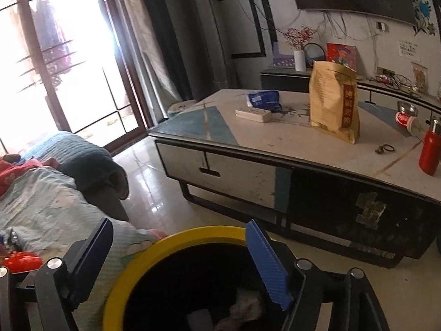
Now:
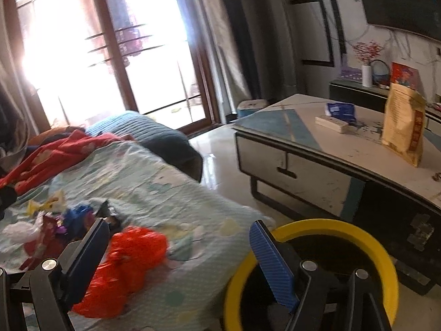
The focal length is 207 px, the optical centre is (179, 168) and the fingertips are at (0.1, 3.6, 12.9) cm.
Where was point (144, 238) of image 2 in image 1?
[20, 261]
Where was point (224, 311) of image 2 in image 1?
[103, 327]
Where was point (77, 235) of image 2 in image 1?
out of view
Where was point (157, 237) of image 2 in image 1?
[30, 259]
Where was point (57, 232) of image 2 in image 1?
out of view
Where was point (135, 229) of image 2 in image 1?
[16, 254]
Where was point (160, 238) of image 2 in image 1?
[32, 260]
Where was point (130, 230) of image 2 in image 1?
[13, 255]
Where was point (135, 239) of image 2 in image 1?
[14, 263]
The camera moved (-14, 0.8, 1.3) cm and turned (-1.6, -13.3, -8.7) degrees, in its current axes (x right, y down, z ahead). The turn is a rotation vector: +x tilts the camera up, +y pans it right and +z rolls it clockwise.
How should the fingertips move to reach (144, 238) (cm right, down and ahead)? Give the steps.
Match in image 1: (20, 261)
Lens distortion: too large to triangulate
Depth ~ 23.4 cm
Right of the camera ~ -4.2 cm
Down from the camera ~ 8.3 cm
Offset = (right, down, depth) - fingertips = (-4.2, 8.3, 23.4) - (0.1, 3.6, 12.9) = (-4.3, 4.7, 10.5) cm
Between the fingers? no
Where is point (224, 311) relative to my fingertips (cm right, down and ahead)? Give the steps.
Match in image 1: (103, 327)
Lens distortion: too large to triangulate
Depth ~ 21.5 cm
Right of the camera ~ 5.8 cm
Down from the camera ~ 18.3 cm
Offset = (right, down, depth) - fingertips = (5.8, 18.3, 21.5) - (0.1, 3.6, 12.9) = (5.7, 14.7, 8.6) cm
Between the fingers? no
